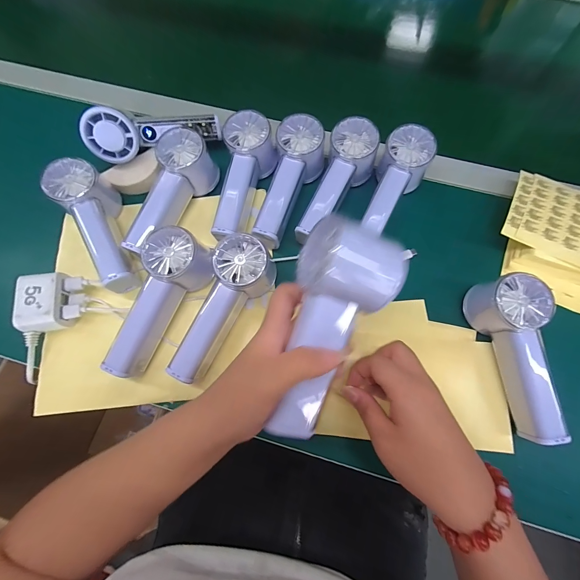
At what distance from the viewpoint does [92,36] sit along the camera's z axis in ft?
3.61

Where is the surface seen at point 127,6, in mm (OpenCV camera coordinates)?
(-535, -942, 1011)

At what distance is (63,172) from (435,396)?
17.01 inches

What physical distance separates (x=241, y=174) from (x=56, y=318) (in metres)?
0.25

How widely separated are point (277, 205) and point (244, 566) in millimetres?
328

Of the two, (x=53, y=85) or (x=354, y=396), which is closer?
(x=354, y=396)

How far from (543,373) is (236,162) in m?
0.38

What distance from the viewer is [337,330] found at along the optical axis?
0.665 ft

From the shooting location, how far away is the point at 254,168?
1.131 ft

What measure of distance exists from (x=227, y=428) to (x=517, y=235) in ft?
1.14

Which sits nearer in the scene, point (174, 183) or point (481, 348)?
point (481, 348)

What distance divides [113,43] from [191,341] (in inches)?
55.62

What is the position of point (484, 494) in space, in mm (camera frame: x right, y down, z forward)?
(134, 140, 193)

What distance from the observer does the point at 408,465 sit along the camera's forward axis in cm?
20.5

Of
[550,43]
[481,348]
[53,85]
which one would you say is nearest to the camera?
[481,348]

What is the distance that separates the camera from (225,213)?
32.9 centimetres

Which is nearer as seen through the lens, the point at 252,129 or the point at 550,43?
the point at 252,129

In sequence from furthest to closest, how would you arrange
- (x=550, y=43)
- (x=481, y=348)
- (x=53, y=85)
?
(x=53, y=85) > (x=550, y=43) > (x=481, y=348)

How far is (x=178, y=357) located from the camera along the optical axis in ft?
0.93

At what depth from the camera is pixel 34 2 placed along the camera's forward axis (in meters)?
0.95

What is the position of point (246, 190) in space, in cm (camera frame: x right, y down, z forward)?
(-4.9, -11.5, 34.1)

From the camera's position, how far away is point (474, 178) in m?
0.35

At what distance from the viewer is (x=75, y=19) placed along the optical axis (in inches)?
40.86
